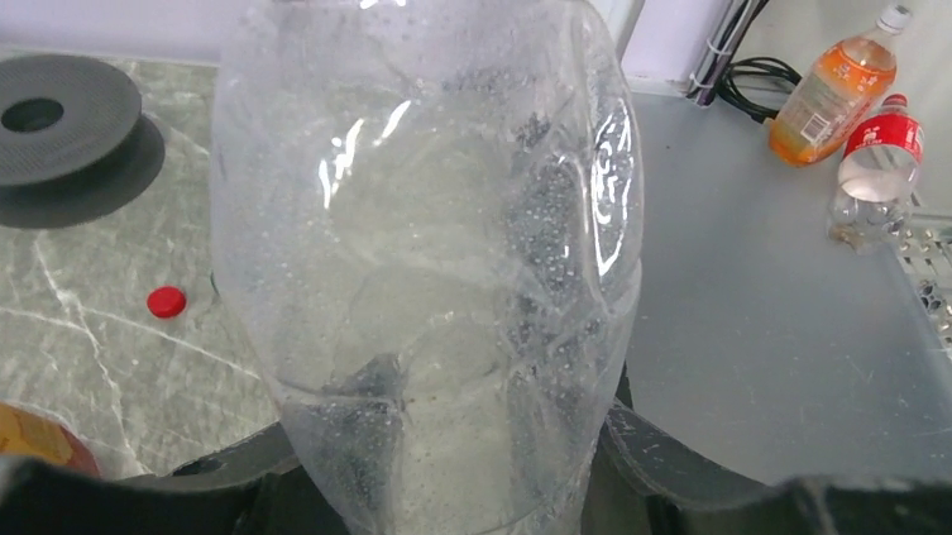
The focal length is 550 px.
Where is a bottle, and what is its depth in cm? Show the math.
Pixel: (847, 82)
Endpoints: (818, 61), (872, 107)
Apparent size = sqrt((872 - 818)^2 + (107 - 61)^2) = 71 px
Real size: about 8.9 cm
Depth = focal length * real size / apparent size = 550 * 8.9 / 71 = 68.9 cm
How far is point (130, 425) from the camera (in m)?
0.468
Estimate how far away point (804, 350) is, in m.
0.597
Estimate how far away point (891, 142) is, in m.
0.692
